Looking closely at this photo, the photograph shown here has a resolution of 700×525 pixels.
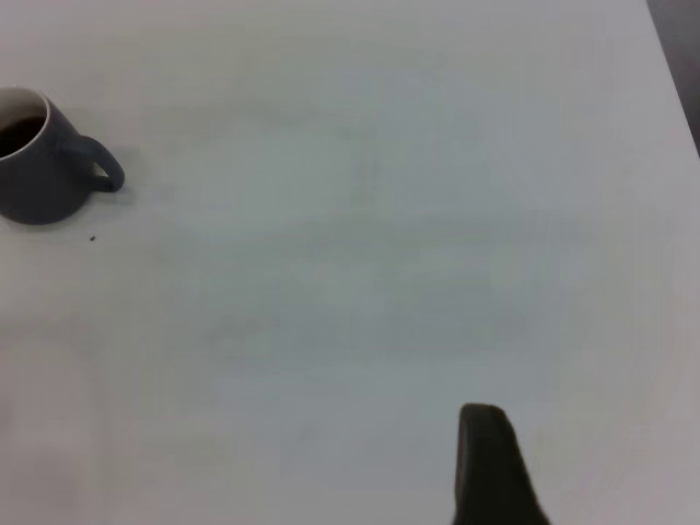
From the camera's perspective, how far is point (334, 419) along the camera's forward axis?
16.60 inches

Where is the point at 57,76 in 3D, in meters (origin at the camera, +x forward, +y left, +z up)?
(0.573, 0.245, 0.164)

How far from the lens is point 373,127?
540 millimetres

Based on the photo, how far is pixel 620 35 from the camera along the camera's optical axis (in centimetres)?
58.2

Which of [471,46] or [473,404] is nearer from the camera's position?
[473,404]

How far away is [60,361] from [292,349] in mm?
154

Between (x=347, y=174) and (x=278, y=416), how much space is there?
0.197m

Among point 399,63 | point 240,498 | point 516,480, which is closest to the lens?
point 516,480

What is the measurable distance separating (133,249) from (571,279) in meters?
0.314

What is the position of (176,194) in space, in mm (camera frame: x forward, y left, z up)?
(512, 128, 57)

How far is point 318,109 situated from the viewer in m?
0.549

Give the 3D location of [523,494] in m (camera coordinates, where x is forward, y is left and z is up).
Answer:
(0.092, -0.025, -0.031)

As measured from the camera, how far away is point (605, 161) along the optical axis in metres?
0.516

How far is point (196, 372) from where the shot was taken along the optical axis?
440 mm

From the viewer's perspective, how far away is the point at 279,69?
57.3 cm

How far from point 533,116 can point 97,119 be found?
0.355m

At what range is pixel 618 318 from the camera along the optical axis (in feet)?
1.479

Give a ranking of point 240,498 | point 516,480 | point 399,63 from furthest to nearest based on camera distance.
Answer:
point 399,63, point 240,498, point 516,480

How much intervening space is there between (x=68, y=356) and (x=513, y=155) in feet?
1.169

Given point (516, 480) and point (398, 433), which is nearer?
point (516, 480)

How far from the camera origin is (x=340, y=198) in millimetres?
507

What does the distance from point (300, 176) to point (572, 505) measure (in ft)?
0.974

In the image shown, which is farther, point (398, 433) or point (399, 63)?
point (399, 63)
